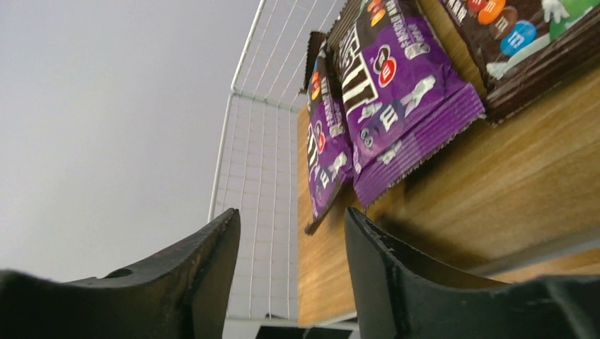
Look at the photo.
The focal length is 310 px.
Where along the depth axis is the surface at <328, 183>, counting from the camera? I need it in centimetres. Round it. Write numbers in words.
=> sixteen centimetres
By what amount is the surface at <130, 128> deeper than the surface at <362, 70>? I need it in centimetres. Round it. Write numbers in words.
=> forty centimetres
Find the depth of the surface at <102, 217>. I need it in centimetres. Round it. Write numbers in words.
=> fifty-two centimetres
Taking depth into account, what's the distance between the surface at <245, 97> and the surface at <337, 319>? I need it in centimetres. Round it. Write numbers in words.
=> twenty-one centimetres
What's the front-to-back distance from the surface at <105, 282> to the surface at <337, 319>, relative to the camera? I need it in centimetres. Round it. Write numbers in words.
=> ten centimetres
